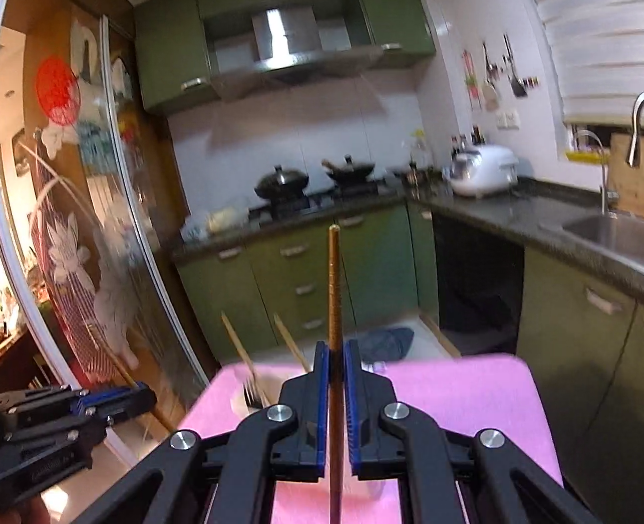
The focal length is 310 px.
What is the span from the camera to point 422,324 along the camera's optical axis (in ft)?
5.903

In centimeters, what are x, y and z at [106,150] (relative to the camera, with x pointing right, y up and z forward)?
(-92.2, 48.9, 102.5)

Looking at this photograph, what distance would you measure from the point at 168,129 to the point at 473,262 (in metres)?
1.953

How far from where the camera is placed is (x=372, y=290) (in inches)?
67.78

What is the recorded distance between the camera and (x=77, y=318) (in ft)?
2.346

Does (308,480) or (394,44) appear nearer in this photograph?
(308,480)

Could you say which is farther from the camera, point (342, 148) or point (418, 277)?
point (342, 148)

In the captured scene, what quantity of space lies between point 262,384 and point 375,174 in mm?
1936

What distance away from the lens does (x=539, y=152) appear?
3.675 feet

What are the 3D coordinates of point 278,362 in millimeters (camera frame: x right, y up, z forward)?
(-260, -592, 1753)

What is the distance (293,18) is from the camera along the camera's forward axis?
4.597ft

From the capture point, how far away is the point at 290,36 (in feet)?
4.725

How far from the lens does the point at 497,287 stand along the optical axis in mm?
933

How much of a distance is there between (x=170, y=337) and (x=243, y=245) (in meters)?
0.580

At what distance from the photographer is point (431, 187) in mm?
1623

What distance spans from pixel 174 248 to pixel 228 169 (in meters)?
0.680

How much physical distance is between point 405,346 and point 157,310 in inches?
51.49

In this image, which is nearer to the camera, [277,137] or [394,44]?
[394,44]

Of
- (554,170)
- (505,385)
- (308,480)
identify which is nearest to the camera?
(308,480)

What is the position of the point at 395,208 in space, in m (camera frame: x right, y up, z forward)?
(0.387, 0.282, 1.580)

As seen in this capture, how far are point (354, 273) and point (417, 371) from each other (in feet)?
3.935

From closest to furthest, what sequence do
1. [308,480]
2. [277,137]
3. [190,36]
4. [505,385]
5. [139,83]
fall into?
[308,480] < [505,385] < [190,36] < [139,83] < [277,137]

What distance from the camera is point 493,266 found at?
3.057ft
